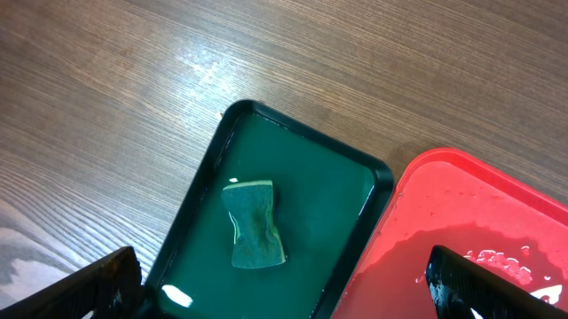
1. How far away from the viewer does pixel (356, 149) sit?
12.4 in
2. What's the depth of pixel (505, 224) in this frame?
12.5 in
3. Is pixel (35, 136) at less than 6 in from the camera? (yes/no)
no
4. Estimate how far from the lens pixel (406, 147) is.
12.8 in
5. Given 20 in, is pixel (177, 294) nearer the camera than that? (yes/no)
yes
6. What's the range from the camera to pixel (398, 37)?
12.9 in
